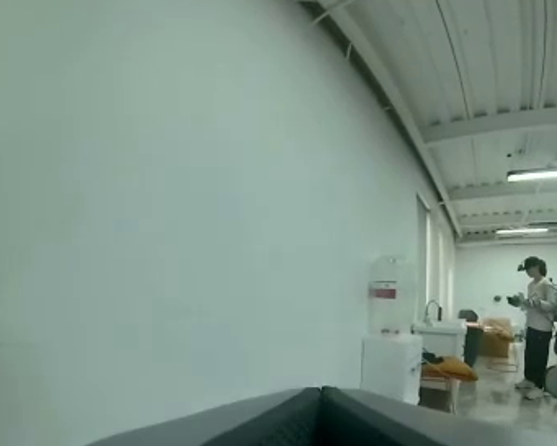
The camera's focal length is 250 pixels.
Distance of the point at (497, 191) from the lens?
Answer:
3.18 metres
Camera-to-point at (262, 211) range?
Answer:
0.89 metres
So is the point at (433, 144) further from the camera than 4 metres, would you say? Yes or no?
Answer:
no
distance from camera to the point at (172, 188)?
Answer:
0.67 metres
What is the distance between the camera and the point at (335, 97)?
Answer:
1.41 metres
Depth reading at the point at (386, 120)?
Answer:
2.08 metres
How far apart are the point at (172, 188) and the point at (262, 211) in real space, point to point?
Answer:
0.32 metres
